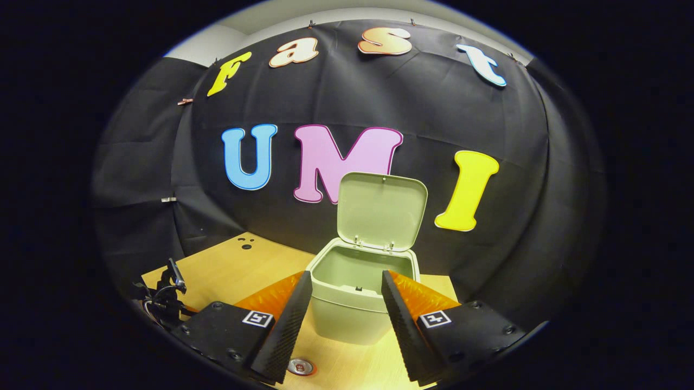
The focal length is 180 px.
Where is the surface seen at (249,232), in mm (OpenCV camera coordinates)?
(-544, 195, 847)

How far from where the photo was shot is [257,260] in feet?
2.08

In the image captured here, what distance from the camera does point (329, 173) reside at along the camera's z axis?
54.8 centimetres

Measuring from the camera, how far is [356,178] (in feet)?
1.19

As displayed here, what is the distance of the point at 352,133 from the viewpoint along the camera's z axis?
488 millimetres

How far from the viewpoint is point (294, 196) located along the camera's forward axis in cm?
62.5

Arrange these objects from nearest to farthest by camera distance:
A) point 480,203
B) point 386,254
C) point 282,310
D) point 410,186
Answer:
1. point 282,310
2. point 410,186
3. point 386,254
4. point 480,203

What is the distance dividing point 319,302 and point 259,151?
59.7 cm

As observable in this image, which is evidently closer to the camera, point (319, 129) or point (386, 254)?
point (386, 254)

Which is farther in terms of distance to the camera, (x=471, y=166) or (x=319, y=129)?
(x=319, y=129)

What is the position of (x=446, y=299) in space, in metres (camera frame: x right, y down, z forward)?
(0.066, 0.074, 0.084)

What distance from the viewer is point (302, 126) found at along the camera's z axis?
0.52 meters

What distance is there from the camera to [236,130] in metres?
0.55

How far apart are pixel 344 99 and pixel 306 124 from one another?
0.16 meters

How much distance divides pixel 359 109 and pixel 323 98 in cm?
13.1

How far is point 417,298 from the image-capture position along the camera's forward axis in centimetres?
9.2

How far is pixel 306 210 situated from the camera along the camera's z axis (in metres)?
0.64

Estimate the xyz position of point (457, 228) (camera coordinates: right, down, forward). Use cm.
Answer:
(36.9, 10.3, 49.5)

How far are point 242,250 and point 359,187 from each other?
67.8 cm

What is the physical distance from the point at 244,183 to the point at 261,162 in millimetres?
144

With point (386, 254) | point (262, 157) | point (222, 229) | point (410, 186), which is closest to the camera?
point (410, 186)

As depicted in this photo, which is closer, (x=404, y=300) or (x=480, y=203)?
(x=404, y=300)

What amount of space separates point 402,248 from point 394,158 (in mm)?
285
